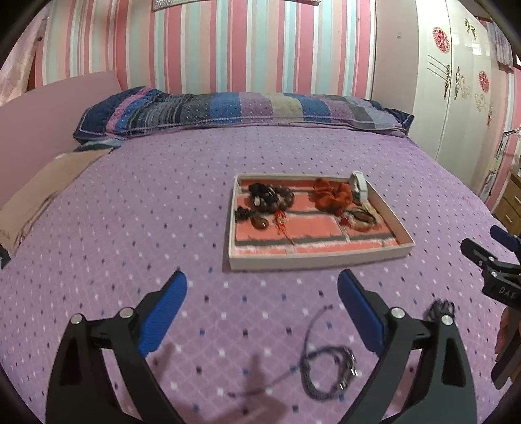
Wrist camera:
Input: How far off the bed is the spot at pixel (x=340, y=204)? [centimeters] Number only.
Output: 2.0
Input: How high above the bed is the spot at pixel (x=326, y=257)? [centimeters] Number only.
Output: 2.4
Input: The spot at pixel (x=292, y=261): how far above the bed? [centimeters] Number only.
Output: 2.0
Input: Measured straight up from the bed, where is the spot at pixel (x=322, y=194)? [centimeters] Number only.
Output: 2.2
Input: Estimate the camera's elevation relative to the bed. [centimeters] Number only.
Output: 24.8
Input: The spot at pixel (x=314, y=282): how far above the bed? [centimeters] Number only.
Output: 0.0
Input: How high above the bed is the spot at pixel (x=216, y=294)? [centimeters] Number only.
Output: 0.0
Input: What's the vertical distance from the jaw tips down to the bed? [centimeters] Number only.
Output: 13.9
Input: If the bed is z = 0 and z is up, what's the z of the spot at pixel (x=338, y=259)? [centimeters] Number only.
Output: 1.7
